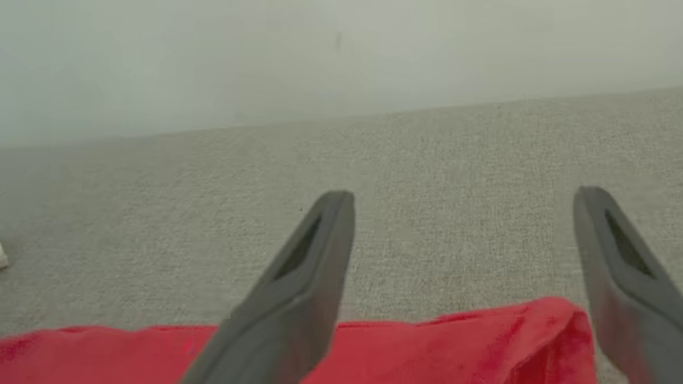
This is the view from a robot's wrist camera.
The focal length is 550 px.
> Estimate how far from the lens the surface at 192,138 is.
(1) 220 millimeters
(2) 410 millimeters
(2) 410 millimeters
> Estimate how far from the lens the surface at 634,337 is.
(1) 103 millimeters
(2) 71 millimeters
(3) 151 millimeters
(2) 71 millimeters
> Estimate how far from the lens the surface at 88,200 is.
(1) 650 millimeters
(2) 355 millimeters
(2) 355 millimeters
> Estimate how far from the lens the surface at 607,307 is.
(1) 125 millimeters
(2) 80 millimeters
(3) 51 millimeters
(2) 80 millimeters
